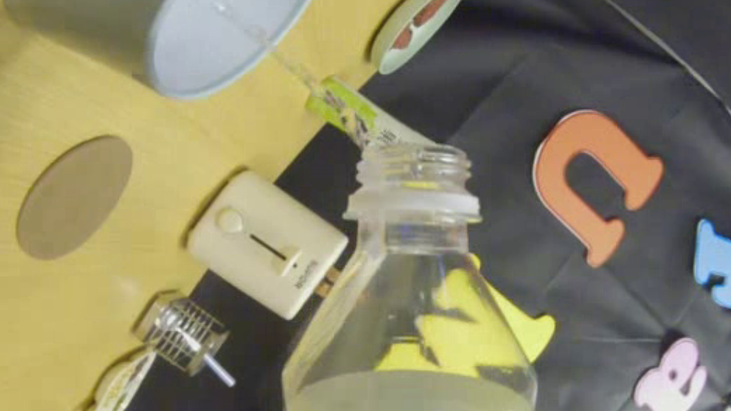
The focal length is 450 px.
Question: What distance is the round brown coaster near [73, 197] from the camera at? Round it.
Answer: Approximately 0.33 meters.

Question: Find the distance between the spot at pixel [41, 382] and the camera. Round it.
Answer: 0.41 meters from the camera.

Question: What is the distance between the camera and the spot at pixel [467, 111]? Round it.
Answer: Somewhere near 0.83 meters.

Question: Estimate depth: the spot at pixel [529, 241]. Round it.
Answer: The spot at pixel [529, 241] sits about 0.84 meters away.

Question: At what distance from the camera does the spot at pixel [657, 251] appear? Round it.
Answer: Roughly 0.88 meters.

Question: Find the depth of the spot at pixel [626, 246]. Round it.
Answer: Roughly 0.87 meters from the viewpoint.

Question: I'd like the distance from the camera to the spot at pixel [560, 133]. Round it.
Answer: Approximately 0.85 meters.

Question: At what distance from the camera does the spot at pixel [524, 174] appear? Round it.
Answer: 0.84 meters.

